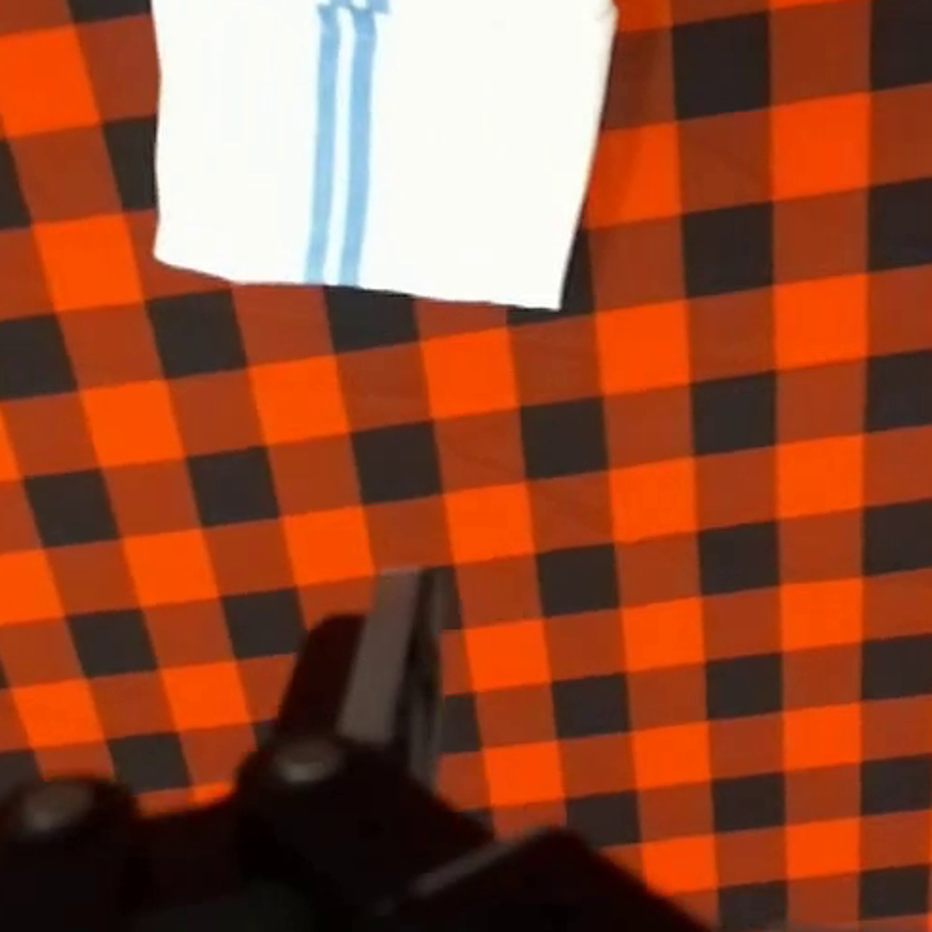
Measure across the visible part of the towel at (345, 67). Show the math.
Real size ≈ 17.2 cm
Endpoints: (159, 52), (604, 90)
Size in pixels = √((604 − 159)² + (90 − 52)²) = 447 px
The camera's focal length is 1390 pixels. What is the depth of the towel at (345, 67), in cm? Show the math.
Depth = focal length × real size ÷ size in pixels = 1390 × 17.2 ÷ 447 = 53.5 cm
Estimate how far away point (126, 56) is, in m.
0.57
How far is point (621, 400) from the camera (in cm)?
64.5
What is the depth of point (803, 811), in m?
0.76
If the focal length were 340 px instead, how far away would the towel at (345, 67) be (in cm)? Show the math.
Depth = focal length × real size ÷ size in pixels = 340 × 17.2 ÷ 447 = 13.1 cm
